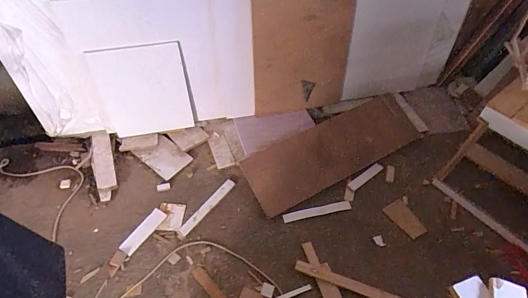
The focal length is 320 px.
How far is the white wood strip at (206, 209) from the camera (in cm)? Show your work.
Opposite edges: (233, 181), (177, 237)
True size ≈ 39.0 cm
Size in the image = √((233 - 177)² + (237 - 181)²) = 79 px
Distance = focal length · true size / size in the image = 320 · 39.0 / 79 = 158.0 cm
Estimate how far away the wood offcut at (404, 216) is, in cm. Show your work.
Opposite edges: (391, 203), (418, 236)
True size ≈ 21.5 cm
Size in the image = √((418 - 391)² + (236 - 203)²) = 43 px
Distance = focal length · true size / size in the image = 320 · 21.5 / 43 = 160.0 cm
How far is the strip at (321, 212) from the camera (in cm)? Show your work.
Opposite edges: (283, 218), (350, 204)
True size ≈ 34.3 cm
Size in the image = √((350 - 283)² + (218 - 204)²) = 68 px
Distance = focal length · true size / size in the image = 320 · 34.3 / 68 = 161.4 cm
